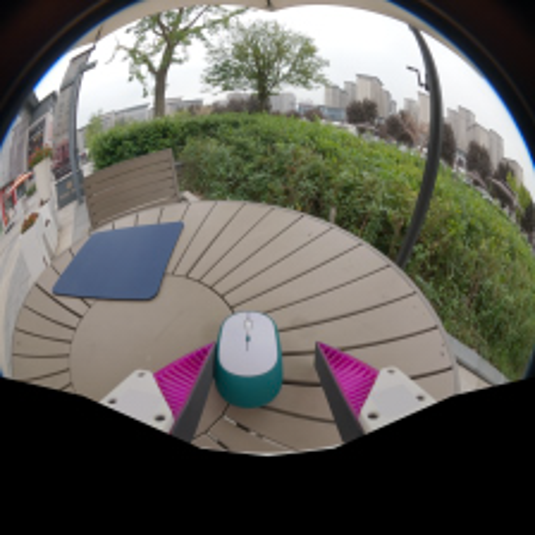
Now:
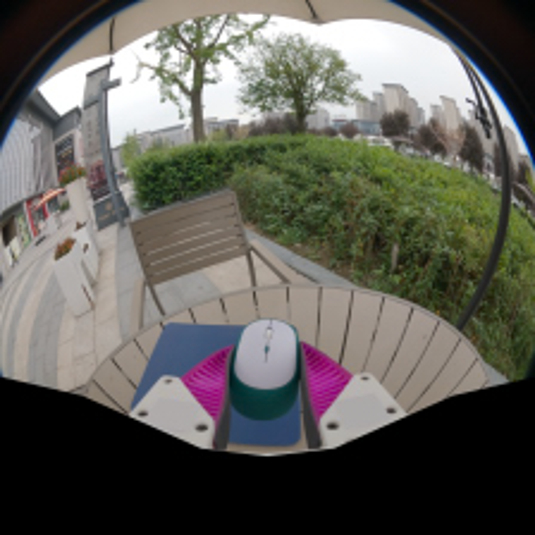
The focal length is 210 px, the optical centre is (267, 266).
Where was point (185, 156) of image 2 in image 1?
[142, 130]
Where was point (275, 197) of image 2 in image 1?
[221, 166]
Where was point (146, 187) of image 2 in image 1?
[104, 161]
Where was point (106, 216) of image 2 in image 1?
[66, 194]
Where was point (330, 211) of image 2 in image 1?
[271, 178]
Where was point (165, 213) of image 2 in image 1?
[112, 169]
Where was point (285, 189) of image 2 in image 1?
[232, 160]
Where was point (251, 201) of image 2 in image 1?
[200, 172]
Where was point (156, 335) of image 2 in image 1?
[83, 243]
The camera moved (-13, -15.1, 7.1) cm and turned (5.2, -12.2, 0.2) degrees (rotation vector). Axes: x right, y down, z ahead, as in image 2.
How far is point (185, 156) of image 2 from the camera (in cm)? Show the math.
Match in image 1: (142, 130)
Lens distortion: too large to triangulate
Estimated depth ≈ 257.6 cm
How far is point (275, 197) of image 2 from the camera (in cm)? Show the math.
Match in image 1: (221, 166)
Lens distortion: too large to triangulate
Estimated depth ≈ 214.3 cm
